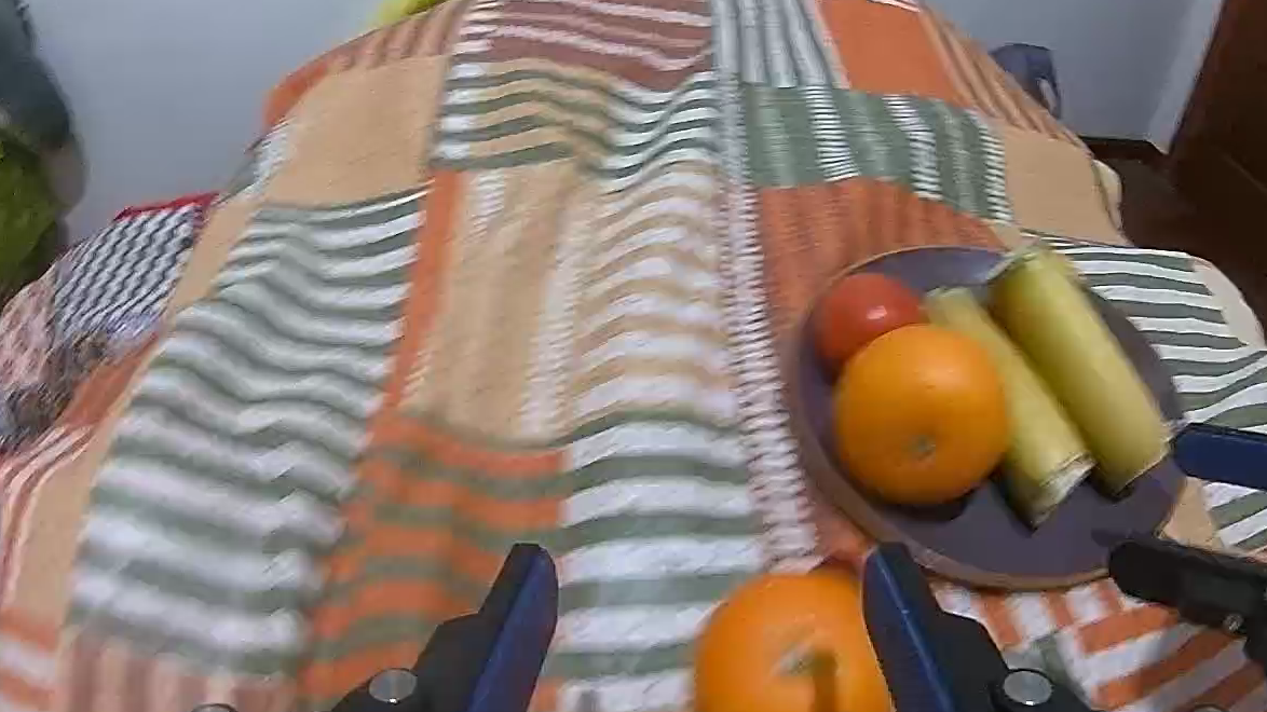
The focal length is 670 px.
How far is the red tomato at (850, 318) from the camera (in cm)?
28.9
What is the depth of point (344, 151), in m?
0.368
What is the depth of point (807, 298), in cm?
32.4
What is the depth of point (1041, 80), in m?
1.248
